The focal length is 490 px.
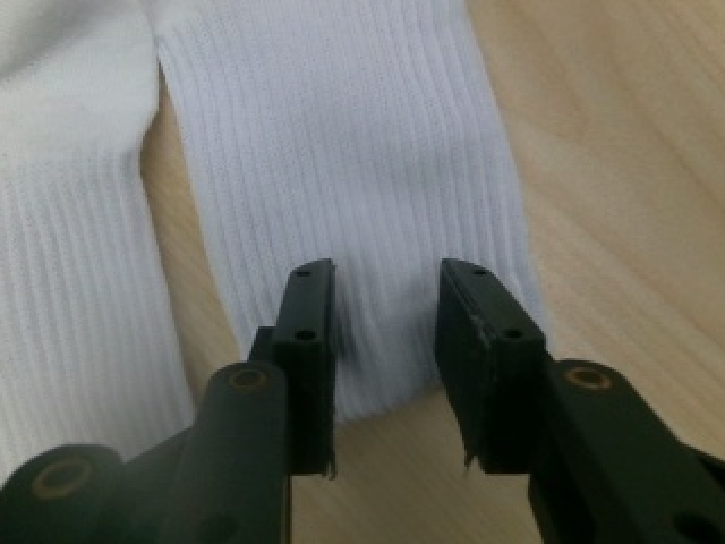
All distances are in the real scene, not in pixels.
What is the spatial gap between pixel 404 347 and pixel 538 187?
0.167 ft

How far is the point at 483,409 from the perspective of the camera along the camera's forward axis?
74 mm

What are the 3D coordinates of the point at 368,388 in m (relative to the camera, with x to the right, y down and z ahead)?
(0.001, 0.024, 0.103)

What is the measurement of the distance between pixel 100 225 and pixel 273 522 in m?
0.094

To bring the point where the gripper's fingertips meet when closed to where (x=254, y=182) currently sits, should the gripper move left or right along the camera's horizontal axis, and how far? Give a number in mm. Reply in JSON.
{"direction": "left", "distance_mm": 30}

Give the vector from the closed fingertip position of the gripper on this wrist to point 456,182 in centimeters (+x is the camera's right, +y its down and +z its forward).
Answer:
(1.7, -2.7, 0.3)

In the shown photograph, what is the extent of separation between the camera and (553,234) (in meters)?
0.116

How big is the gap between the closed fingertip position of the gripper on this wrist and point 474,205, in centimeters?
3.0

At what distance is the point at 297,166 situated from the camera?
11.5cm

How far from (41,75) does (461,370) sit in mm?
117

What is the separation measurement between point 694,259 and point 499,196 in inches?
1.88

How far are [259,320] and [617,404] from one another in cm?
7.5

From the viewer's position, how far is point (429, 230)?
0.098m

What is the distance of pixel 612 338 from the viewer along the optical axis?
11.7cm

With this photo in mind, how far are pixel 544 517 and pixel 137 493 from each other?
0.179 ft

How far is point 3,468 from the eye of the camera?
115 millimetres

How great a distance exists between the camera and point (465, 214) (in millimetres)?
105

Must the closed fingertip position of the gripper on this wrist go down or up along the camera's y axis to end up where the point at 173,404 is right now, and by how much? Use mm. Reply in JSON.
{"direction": "down", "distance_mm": 20}

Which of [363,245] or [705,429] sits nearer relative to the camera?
[363,245]

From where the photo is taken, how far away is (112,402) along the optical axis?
9.8cm

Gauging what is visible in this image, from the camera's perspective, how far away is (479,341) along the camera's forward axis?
75 mm

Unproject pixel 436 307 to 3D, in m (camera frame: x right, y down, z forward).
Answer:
(0.014, 0.007, 0.098)

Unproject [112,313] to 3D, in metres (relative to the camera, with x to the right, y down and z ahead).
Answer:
(-0.060, 0.010, 0.116)
